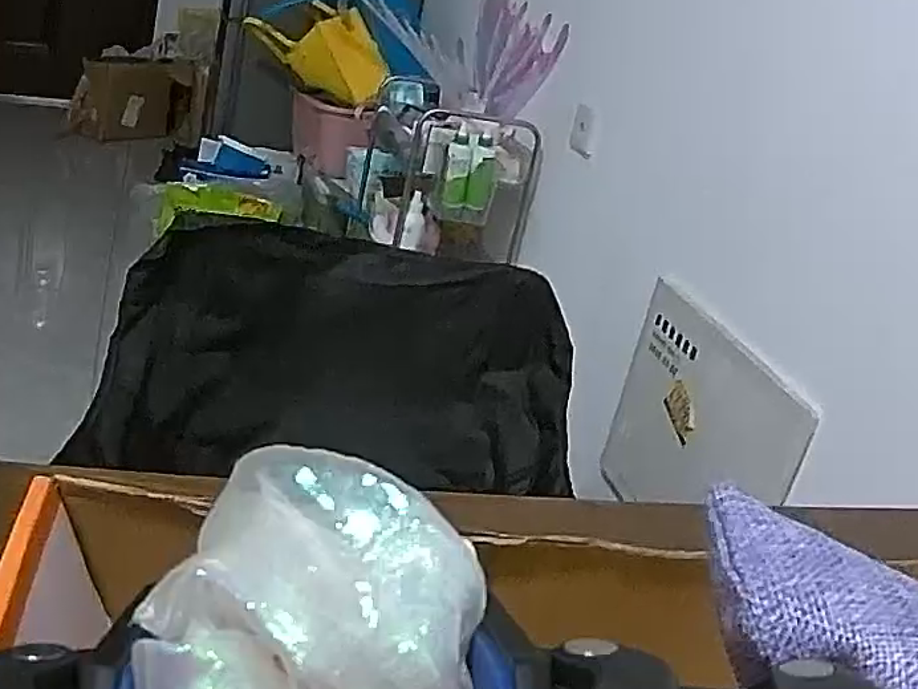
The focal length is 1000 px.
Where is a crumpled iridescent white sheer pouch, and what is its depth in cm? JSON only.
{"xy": [317, 677], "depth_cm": 11.4}
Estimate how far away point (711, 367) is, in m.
1.244
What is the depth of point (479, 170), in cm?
176.8
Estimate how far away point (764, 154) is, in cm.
117.9
